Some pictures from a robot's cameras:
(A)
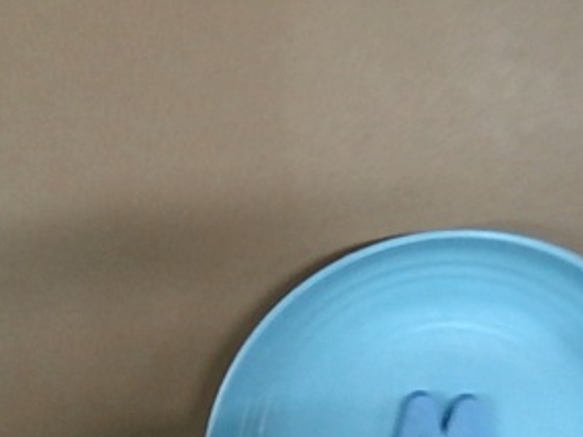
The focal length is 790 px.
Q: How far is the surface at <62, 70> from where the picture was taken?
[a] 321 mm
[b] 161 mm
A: a
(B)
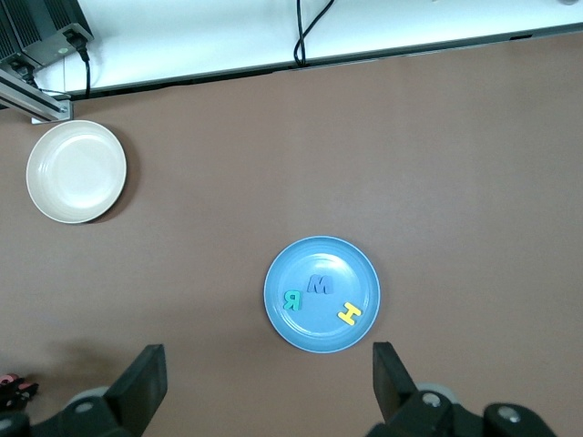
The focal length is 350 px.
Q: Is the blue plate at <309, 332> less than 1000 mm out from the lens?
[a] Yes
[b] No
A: a
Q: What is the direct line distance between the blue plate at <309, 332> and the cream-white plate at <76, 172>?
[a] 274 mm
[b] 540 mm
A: b
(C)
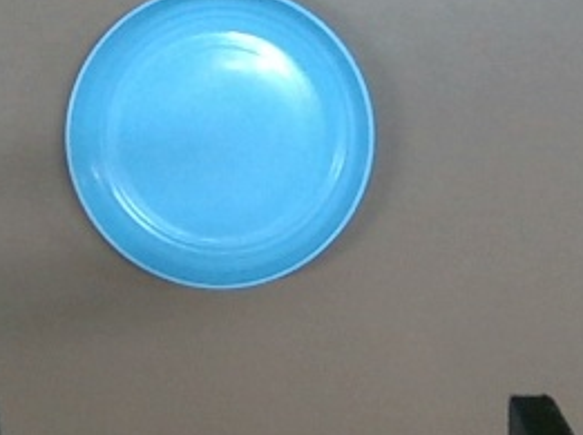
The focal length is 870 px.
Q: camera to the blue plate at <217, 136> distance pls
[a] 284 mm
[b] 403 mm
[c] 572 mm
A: c
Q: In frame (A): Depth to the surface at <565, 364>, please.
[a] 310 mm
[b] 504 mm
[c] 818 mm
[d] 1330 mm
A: a
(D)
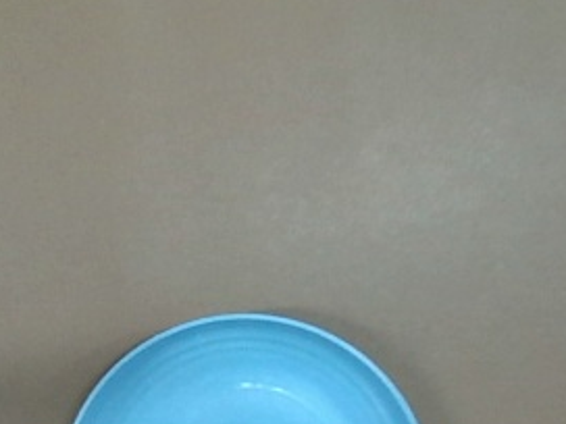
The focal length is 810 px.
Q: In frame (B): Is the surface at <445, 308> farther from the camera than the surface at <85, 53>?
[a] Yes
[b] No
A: b
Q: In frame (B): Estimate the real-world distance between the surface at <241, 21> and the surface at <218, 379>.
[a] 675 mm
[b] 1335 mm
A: a
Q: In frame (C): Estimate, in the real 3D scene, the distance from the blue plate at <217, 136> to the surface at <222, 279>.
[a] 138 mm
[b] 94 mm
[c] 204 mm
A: b
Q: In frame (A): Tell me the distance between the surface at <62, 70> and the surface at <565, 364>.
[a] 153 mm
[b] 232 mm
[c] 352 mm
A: b
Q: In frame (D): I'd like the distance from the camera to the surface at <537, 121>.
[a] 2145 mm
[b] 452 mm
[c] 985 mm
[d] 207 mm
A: b
